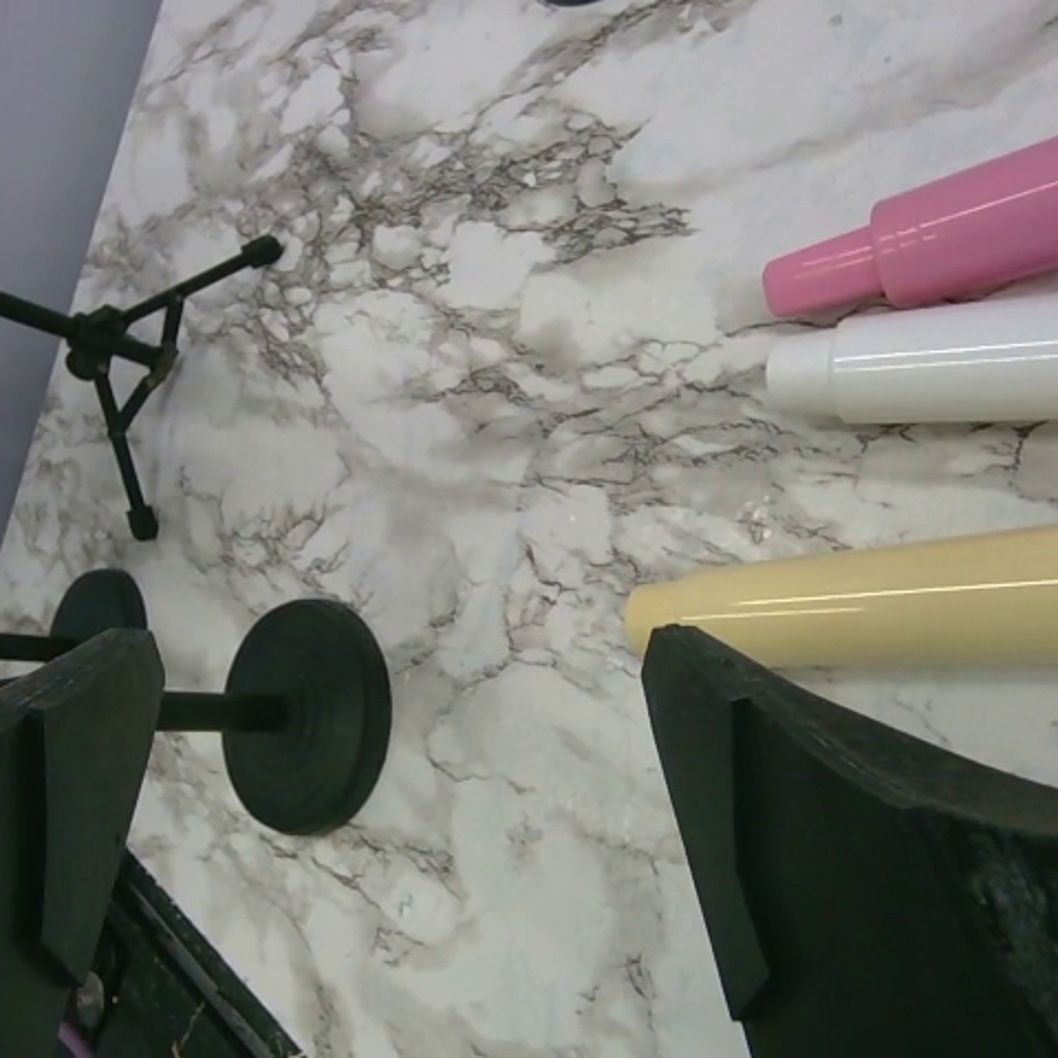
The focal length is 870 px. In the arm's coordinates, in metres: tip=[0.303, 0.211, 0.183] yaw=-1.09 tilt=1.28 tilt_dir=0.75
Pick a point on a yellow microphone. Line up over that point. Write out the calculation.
Yellow microphone: pixel (893, 607)
Going straight down, the gripper lands at: (778, 714)
Gap right in the image ≈ 0.045 m
Gap up in the image ≈ 0.022 m
Image right, in the arm's axes = (cos(yaw), sin(yaw)) = (cos(-1.09), sin(-1.09)) = (0.462, -0.887)
Image up, in the arm's axes = (-sin(yaw), cos(yaw)) = (0.887, 0.462)
Move = gap right × image right + gap up × image up = 0.045 × (0.462, -0.887) + 0.022 × (0.887, 0.462) = (0.040, -0.030) m
New position = tip + move = (0.303, 0.211) + (0.040, -0.030) = (0.343, 0.181) m
Distance to move = √(0.040² + (-0.030)²) = 0.050 m
Lined up before the move (within 0.02 m)? 0.050 ≥ 0.02, so no
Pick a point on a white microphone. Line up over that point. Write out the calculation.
White microphone: pixel (959, 364)
Going straight down, the gripper lands at: (778, 714)
Gap right in the image ≈ 0.072 m
Gap up in the image ≈ 0.082 m
Image right, in the arm's axes = (cos(yaw), sin(yaw)) = (cos(-1.09), sin(-1.09)) = (0.462, -0.887)
Image up, in the arm's axes = (-sin(yaw), cos(yaw)) = (0.887, 0.462)
Move = gap right × image right + gap up × image up = 0.072 × (0.462, -0.887) + 0.082 × (0.887, 0.462) = (0.106, -0.026) m
New position = tip + move = (0.303, 0.211) + (0.106, -0.026) = (0.409, 0.185) m
Distance to move = √(0.106² + (-0.026)²) = 0.109 m
Lined up before the move (within 0.02 m)? 0.109 ≥ 0.02, so no
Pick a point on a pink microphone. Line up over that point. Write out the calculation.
Pink microphone: pixel (970, 232)
Going straight down, the gripper lands at: (778, 714)
Gap right in the image ≈ 0.081 m
Gap up in the image ≈ 0.118 m
Image right, in the arm's axes = (cos(yaw), sin(yaw)) = (cos(-1.09), sin(-1.09)) = (0.462, -0.887)
Image up, in the arm's axes = (-sin(yaw), cos(yaw)) = (0.887, 0.462)
Move = gap right × image right + gap up × image up = 0.081 × (0.462, -0.887) + 0.118 × (0.887, 0.462) = (0.142, -0.017) m
New position = tip + move = (0.303, 0.211) + (0.142, -0.017) = (0.445, 0.194) m
Distance to move = √(0.142² + (-0.017)²) = 0.143 m
Lined up before the move (within 0.02 m)? 0.143 ≥ 0.02, so no
